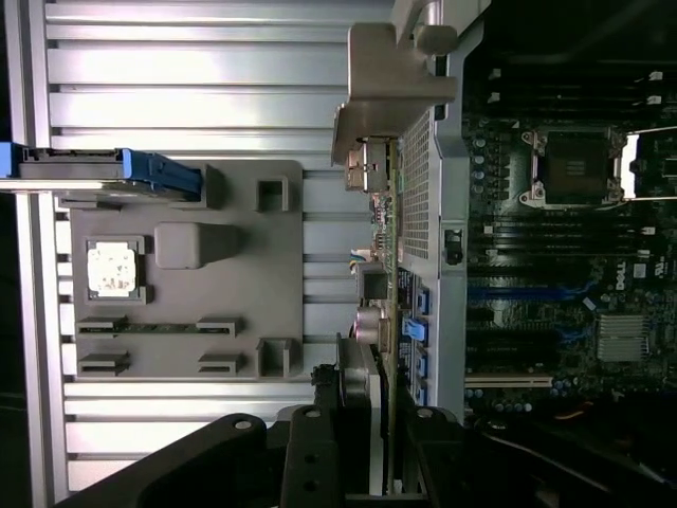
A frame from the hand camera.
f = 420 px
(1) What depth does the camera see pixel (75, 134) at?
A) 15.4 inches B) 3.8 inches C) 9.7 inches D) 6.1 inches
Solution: A
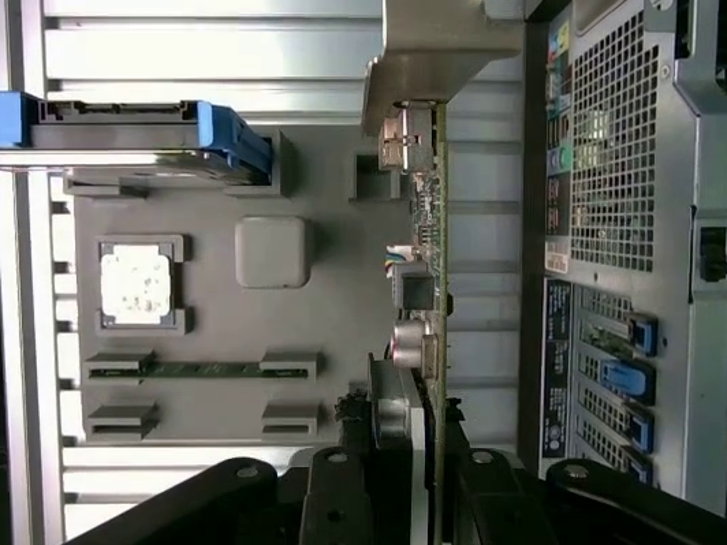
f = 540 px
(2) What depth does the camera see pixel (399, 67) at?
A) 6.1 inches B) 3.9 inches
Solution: B
